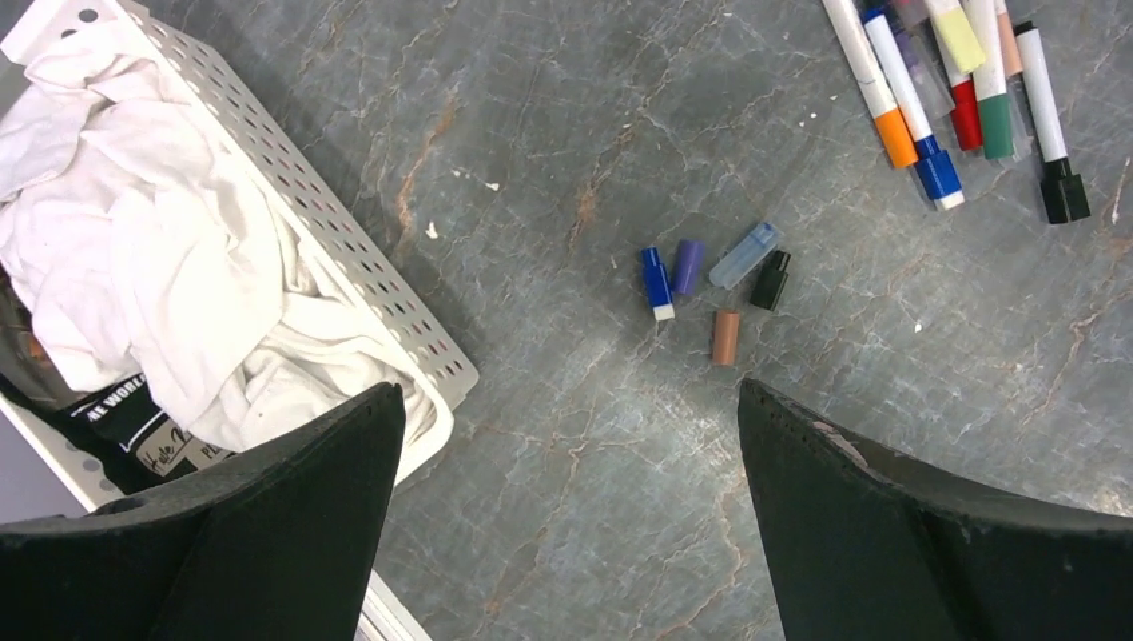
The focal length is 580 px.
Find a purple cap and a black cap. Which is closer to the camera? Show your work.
Purple cap: pixel (690, 253), depth ≈ 32.5 cm
Black cap: pixel (1064, 190), depth ≈ 29.3 cm
Depths: 29.3 < 32.5
Answer: black cap
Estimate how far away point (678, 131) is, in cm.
32.6
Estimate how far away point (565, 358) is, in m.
0.353
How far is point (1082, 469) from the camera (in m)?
0.320
